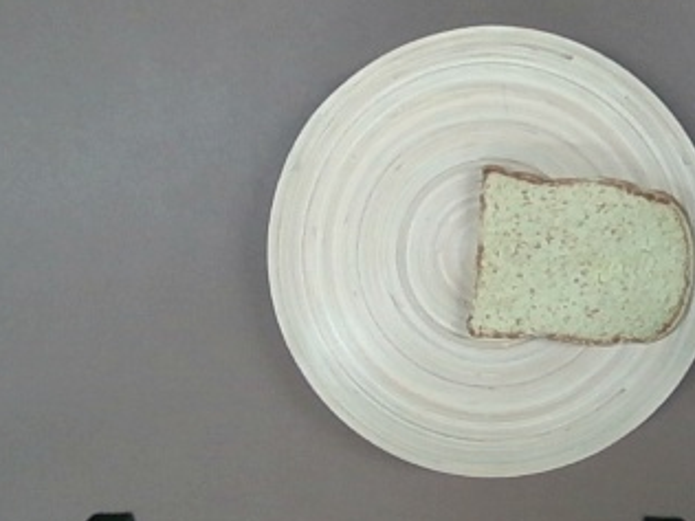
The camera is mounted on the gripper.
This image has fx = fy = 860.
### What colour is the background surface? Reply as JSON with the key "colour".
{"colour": "grey"}

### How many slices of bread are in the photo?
There is one slice of bread.

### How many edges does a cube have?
Twelve edges

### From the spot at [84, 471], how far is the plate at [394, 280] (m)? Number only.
0.275

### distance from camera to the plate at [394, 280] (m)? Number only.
0.603

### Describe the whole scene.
A slice of bread with a brown crust and a speckled, pale greenish face lies toward the right side of a round, whitish plate with concentric rings. The plate sits on a plain grey surface, with the left side of the view left empty. Small dark shapes poke in at the bottom edge, near the left and right corners.

